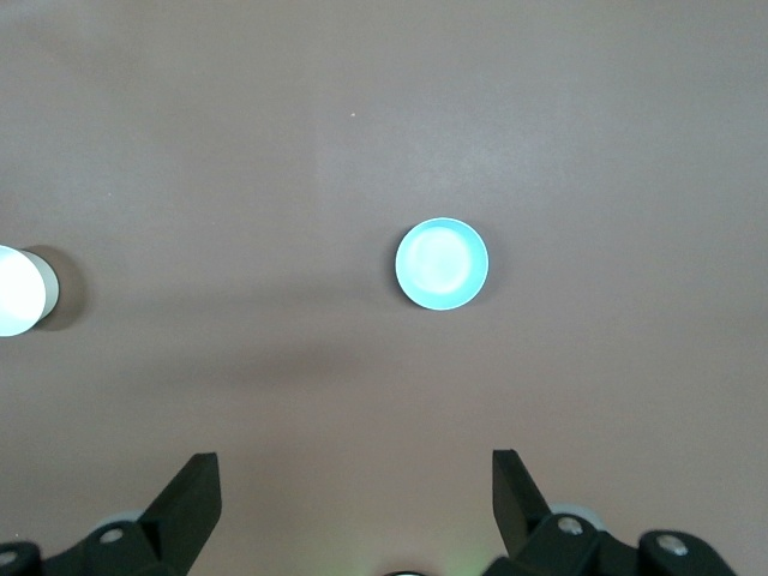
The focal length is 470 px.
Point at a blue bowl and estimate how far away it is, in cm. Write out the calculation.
Position in the image: (441, 265)
Edges: (395, 264), (489, 264)
Size in the image = 489 - 395 = 94 px
Real size ≈ 12.3 cm
Depth = focal length * real size / size in the image = 470 * 12.3 / 94 = 61.5 cm
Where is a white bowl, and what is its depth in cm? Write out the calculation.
Position in the image: (15, 291)
Edges: (29, 329), (30, 252)
Size in the image = sqrt((30 - 29)^2 + (329 - 252)^2) = 77 px
Real size ≈ 10.5 cm
Depth = focal length * real size / size in the image = 470 * 10.5 / 77 = 64.1 cm
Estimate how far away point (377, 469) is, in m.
0.695
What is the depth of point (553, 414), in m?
0.680
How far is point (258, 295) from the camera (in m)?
0.650
